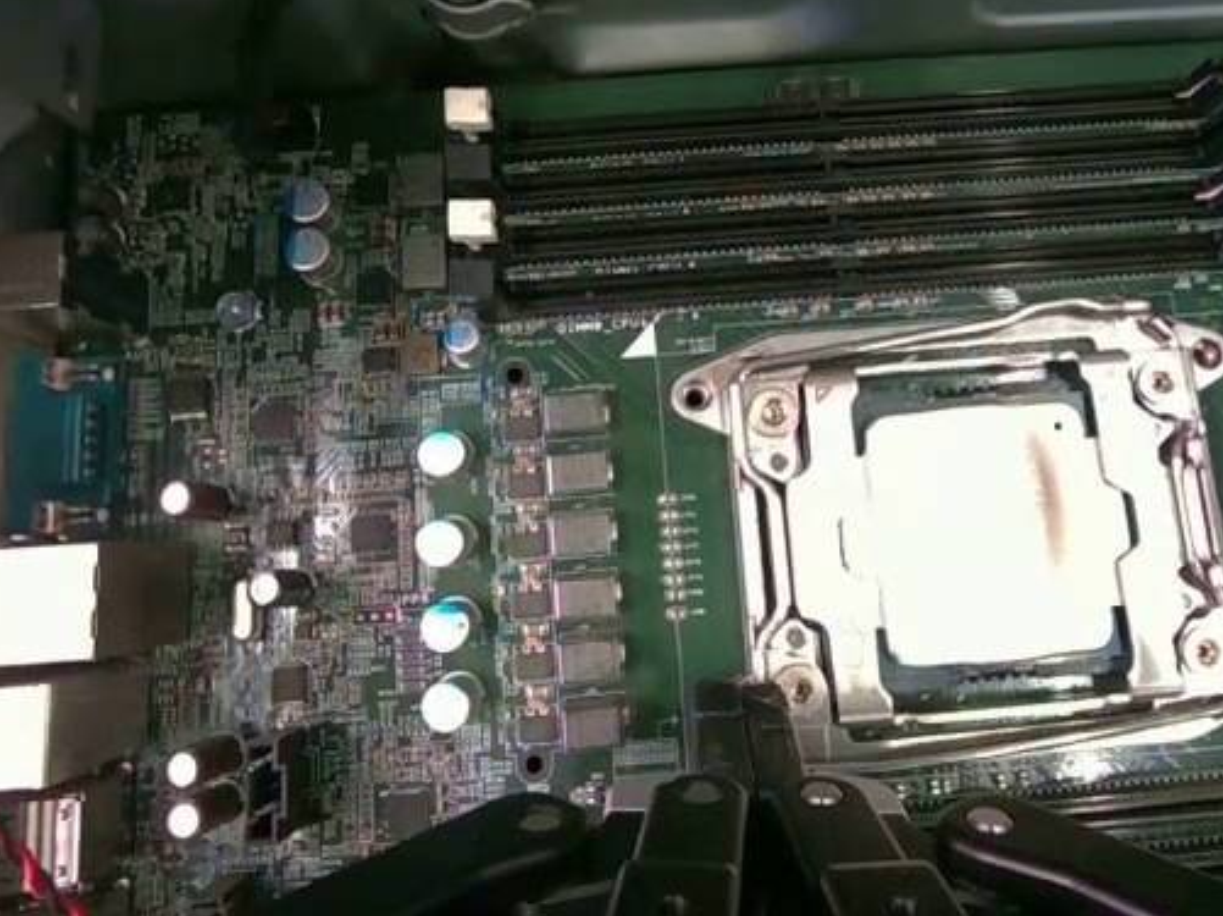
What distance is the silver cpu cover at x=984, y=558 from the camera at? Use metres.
It's 0.161 m away.
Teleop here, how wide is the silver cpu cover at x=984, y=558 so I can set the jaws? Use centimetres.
8.2 cm wide.
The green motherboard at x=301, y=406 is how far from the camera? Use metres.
0.172 m or so.
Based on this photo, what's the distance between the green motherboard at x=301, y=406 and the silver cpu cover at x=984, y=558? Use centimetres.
I'd say 12.2 cm.
